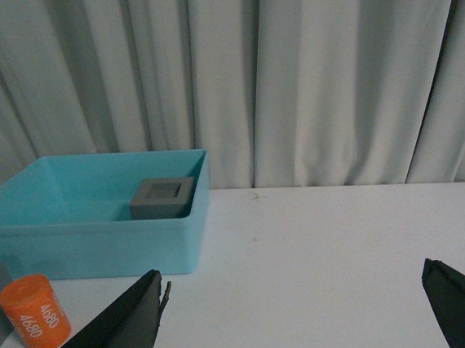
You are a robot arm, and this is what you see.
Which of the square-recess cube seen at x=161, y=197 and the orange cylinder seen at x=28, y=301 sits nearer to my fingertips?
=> The orange cylinder.
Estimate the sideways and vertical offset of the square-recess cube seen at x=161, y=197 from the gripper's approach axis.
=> Left: 153 mm; down: 182 mm.
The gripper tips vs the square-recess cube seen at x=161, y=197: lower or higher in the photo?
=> Lower.
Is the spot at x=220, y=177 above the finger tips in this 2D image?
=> Yes.
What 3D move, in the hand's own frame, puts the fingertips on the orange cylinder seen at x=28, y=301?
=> Left: 244 mm; down: 193 mm; forward: 162 mm.
